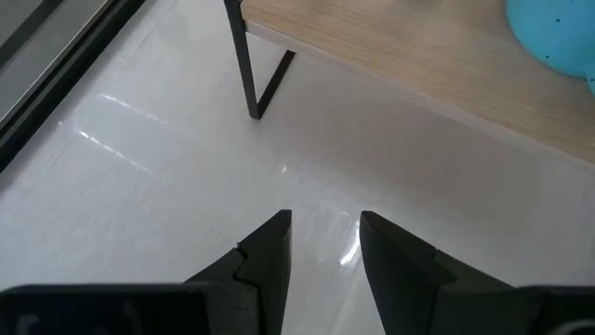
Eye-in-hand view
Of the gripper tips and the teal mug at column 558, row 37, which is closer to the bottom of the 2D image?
the gripper tips
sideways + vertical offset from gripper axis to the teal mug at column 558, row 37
right by 5.5 inches, up by 2.7 inches
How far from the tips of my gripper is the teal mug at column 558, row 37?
7.1 inches
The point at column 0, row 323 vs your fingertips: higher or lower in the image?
lower
